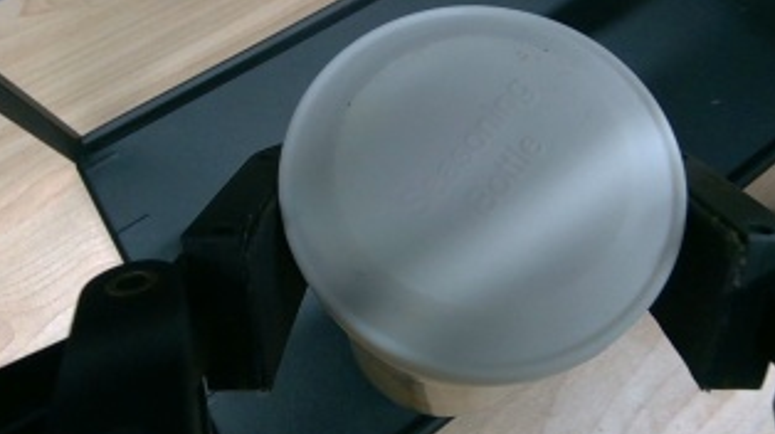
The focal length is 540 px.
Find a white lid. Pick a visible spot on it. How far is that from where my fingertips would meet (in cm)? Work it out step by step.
Where the fingertips would meet: pixel (470, 211), depth ~ 11.4 cm
White lid: pixel (484, 183), depth ~ 8.2 cm
Ahead = object depth - fingertip depth = 8.2 - 11.4 = -3.2 cm
Right of the fingertips ~ 0.0 cm
Down from the fingertips ~ -0.6 cm
Straight-line distance = sqrt(ahead**2 + right**2 + down**2) = sqrt((-3.2)**2 + 0.0**2 + (-0.6)**2) = 3.3 cm
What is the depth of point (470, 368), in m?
0.071
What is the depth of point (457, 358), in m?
0.071
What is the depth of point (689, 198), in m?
0.085
